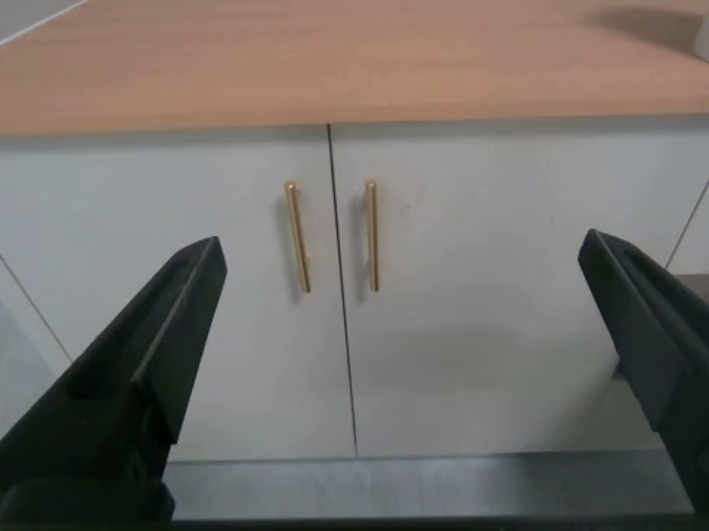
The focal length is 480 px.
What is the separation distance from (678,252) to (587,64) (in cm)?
24.3

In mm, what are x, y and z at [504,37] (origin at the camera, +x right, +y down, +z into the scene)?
(171, -260, 545)

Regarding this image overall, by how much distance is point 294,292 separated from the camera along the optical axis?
56.0 cm

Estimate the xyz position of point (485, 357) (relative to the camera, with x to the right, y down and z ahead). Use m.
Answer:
(0.177, 0.125, 0.645)

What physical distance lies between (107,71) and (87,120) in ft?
0.243

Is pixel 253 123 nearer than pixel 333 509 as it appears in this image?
Yes

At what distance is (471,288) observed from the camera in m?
0.562

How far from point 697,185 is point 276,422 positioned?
0.626m

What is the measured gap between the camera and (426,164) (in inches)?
17.84

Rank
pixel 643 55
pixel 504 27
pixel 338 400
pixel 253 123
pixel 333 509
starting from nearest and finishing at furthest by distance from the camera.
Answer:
1. pixel 253 123
2. pixel 643 55
3. pixel 504 27
4. pixel 338 400
5. pixel 333 509

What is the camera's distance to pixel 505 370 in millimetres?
666

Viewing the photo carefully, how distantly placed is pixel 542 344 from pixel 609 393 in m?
0.182

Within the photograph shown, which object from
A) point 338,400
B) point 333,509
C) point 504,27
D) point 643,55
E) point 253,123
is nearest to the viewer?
point 253,123

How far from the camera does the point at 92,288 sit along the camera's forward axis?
21.90 inches

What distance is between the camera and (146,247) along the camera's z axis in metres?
0.516

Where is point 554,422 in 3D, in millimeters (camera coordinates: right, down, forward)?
(324, 255, 762)

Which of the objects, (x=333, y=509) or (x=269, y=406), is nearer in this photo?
(x=269, y=406)

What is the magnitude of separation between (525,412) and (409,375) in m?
0.216

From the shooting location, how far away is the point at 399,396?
2.291ft

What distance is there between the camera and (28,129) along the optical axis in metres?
0.424

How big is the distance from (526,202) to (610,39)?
0.240m

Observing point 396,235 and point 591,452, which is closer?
point 396,235

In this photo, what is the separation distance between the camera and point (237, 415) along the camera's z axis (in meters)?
0.721
